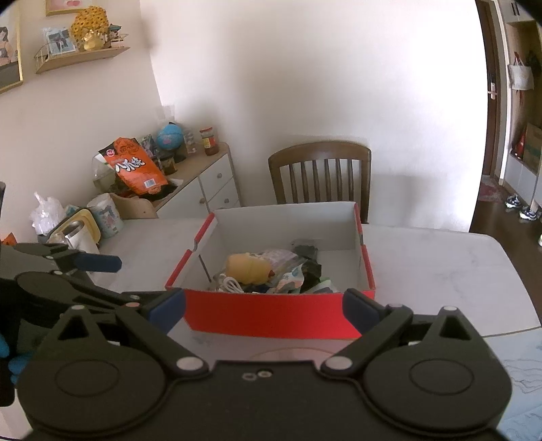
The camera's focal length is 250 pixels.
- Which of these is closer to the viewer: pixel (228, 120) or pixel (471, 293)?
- Pixel (471, 293)
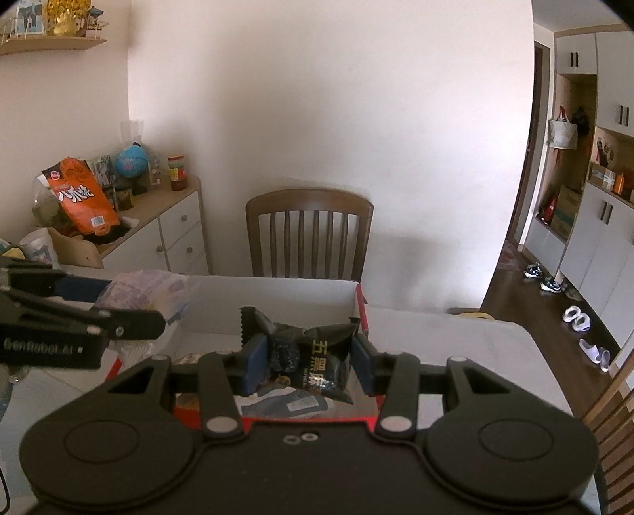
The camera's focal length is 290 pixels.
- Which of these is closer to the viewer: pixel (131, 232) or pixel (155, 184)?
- Pixel (131, 232)
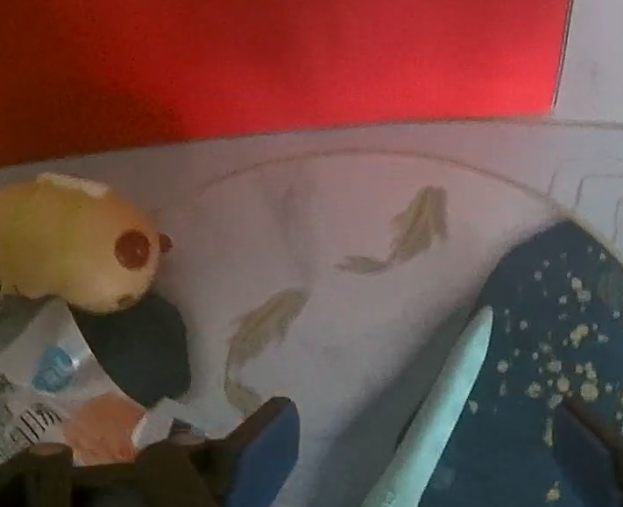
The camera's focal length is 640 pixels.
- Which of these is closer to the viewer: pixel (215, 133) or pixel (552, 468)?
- Pixel (552, 468)
